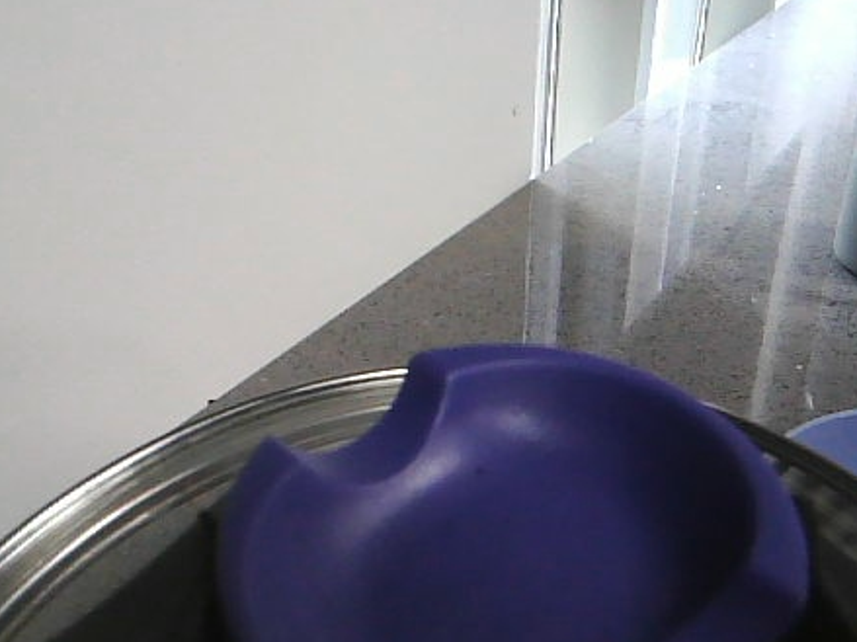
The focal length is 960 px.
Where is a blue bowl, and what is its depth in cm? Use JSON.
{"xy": [530, 584], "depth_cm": 10.4}
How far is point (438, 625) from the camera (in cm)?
10.0
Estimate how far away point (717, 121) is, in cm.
86.0
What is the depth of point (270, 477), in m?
0.100
